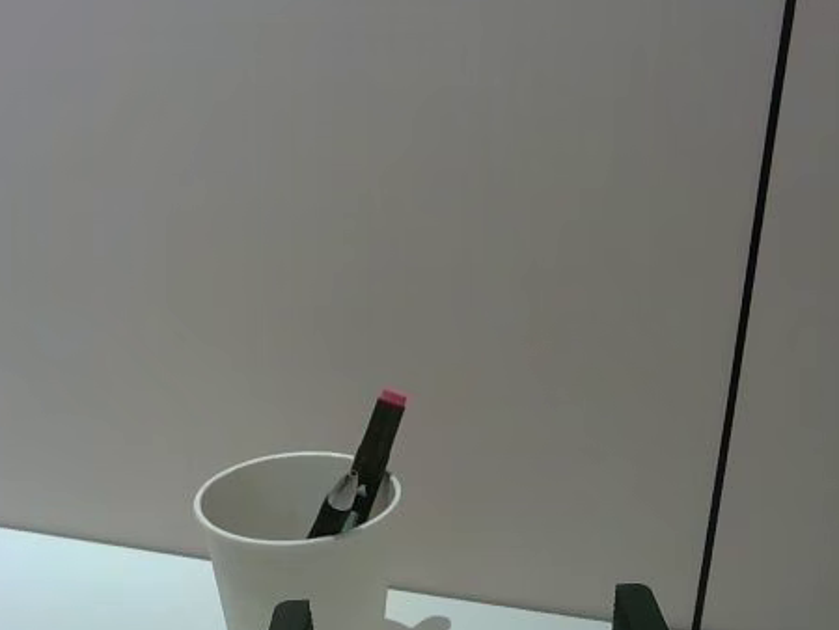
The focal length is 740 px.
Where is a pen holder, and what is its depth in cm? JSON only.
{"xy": [254, 509], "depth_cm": 34.8}
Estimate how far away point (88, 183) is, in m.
0.407
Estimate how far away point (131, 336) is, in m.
0.433
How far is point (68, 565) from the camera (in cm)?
45.9
